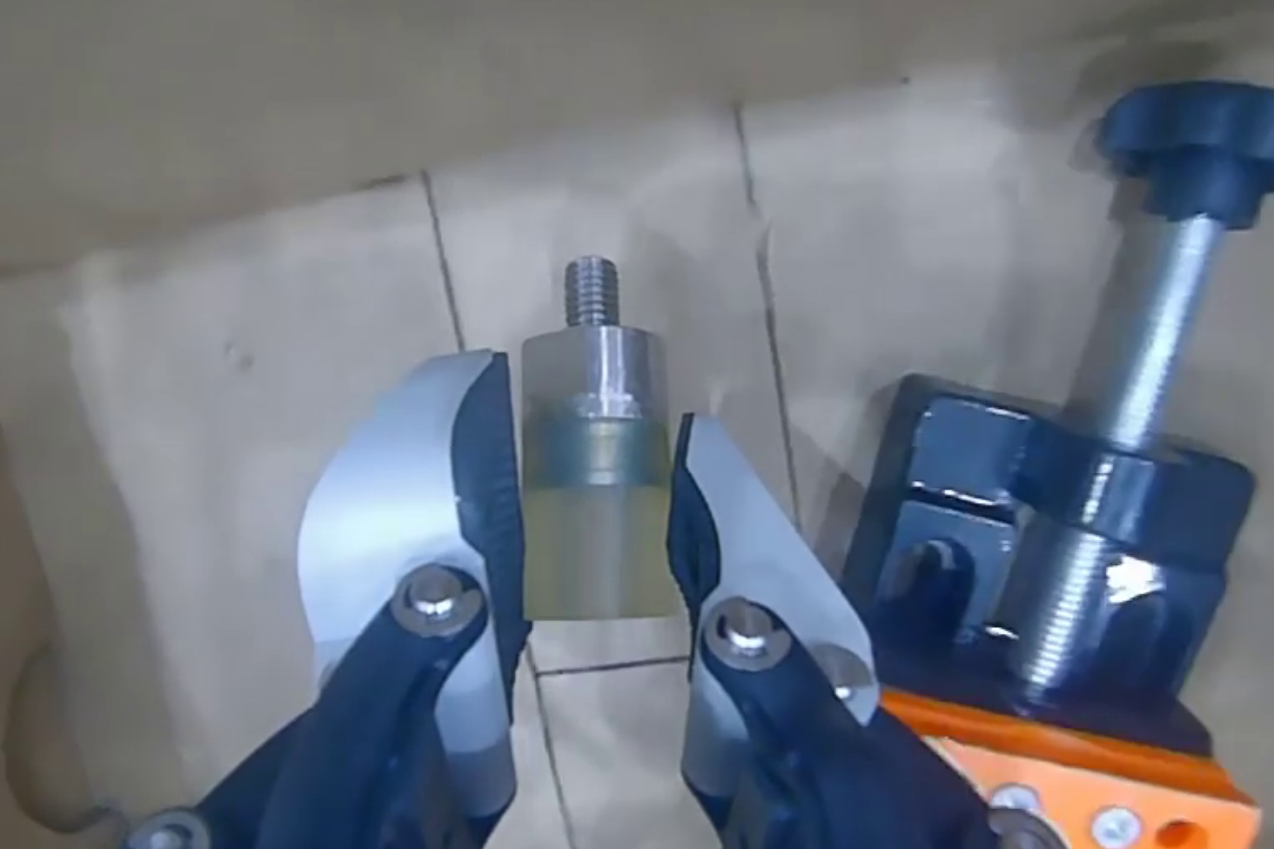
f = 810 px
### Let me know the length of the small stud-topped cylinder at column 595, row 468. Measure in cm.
5.6 cm

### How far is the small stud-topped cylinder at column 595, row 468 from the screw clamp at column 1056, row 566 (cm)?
7.9 cm

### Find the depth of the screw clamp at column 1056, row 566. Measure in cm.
13.1 cm

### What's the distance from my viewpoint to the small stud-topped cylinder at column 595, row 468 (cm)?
12.0 cm

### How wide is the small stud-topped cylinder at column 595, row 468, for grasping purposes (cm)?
2.3 cm

